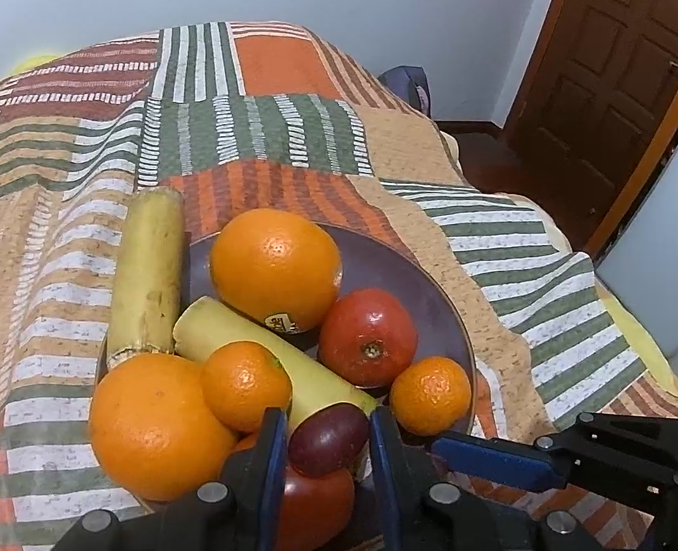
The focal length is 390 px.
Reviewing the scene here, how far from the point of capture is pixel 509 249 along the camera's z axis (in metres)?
0.298

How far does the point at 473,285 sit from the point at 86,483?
0.840 feet

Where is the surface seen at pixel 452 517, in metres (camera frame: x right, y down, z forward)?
(0.023, 0.048, 0.065)

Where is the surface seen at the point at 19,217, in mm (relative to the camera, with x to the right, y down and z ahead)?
(-244, -54, 223)

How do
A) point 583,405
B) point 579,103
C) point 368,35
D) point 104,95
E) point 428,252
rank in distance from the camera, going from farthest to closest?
point 579,103 > point 368,35 > point 104,95 > point 428,252 > point 583,405

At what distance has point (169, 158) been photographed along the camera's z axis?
300 mm

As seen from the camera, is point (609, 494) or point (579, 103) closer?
point (609, 494)

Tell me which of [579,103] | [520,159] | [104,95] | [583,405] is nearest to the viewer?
[583,405]

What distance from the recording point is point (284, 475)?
0.098 meters

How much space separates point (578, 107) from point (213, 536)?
2091mm

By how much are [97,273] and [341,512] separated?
0.642 feet

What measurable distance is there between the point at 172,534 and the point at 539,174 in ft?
7.223

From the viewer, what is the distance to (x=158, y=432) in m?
0.120

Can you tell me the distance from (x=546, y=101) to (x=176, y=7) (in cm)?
172.2

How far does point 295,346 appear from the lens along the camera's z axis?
192mm

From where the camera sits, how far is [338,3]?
3.660 feet

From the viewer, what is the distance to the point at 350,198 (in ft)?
1.051

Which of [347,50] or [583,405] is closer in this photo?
[583,405]

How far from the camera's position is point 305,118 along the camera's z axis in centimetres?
35.7

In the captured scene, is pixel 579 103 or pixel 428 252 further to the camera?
pixel 579 103

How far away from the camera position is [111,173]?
0.255 m

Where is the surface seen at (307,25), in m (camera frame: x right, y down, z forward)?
(-0.101, -0.861, 1.133)

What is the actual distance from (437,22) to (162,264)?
1664mm
